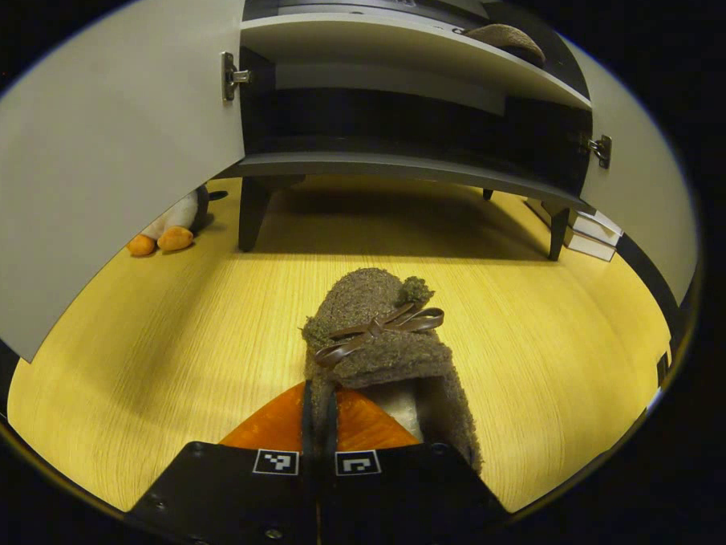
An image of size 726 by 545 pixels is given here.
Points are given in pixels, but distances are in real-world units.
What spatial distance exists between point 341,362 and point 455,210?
405 mm

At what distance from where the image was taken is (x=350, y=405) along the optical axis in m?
0.109

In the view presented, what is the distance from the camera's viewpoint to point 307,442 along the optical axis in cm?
7.6

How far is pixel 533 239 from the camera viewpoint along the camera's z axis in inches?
15.52

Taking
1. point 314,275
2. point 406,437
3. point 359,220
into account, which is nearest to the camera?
point 406,437

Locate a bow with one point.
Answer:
(376, 330)

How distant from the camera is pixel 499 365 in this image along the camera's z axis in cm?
19.4

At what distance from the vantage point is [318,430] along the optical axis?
0.286 ft

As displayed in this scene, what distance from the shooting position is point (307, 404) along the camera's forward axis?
0.107 m

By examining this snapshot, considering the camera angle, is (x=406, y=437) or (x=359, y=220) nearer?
(x=406, y=437)

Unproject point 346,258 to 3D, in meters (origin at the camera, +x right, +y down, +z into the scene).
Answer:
(-0.018, -0.018, 0.298)

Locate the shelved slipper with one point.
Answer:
[505, 36]

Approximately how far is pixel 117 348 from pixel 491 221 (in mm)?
576

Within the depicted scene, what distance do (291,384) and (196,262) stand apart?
0.211 meters

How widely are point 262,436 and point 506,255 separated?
0.377 meters

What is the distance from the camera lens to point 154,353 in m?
0.161

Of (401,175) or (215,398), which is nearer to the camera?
(215,398)

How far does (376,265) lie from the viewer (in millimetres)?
291

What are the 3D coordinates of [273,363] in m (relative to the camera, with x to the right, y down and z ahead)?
(-0.069, 0.081, 0.181)
